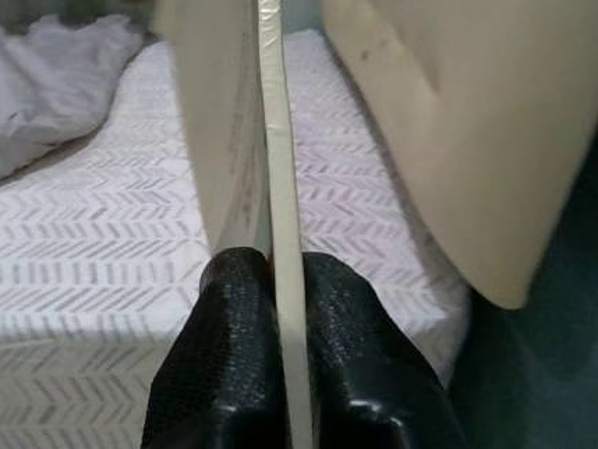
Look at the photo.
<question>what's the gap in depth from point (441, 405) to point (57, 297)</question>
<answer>45.3cm</answer>
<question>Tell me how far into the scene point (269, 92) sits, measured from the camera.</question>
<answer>7.6cm</answer>
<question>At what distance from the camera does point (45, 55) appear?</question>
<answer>103.8cm</answer>
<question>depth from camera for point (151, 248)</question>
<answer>57.9cm</answer>
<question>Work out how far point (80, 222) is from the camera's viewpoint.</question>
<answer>61.3cm</answer>
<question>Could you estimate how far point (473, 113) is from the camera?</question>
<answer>46.8cm</answer>
